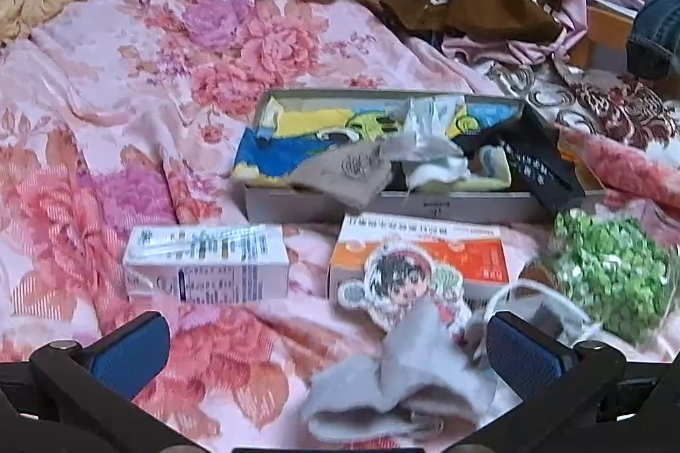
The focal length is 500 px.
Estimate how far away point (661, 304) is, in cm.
30.2
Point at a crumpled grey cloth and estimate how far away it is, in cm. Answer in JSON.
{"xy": [400, 385], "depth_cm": 21.6}
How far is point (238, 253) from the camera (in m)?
0.328
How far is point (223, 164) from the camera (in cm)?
51.8
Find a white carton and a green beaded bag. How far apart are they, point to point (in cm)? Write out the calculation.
White carton: pixel (207, 264), depth ≈ 31.6 cm
Green beaded bag: pixel (618, 270), depth ≈ 33.3 cm
Offset in the image plane ≈ 30.4 cm
Depth offset = 33.3 - 31.6 = 1.7 cm
Total distance = √(offset in the image plane² + depth offset²) = √(30.4² + 1.7²) = 30.4 cm
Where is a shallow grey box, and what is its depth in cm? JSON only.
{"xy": [388, 205], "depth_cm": 42.0}
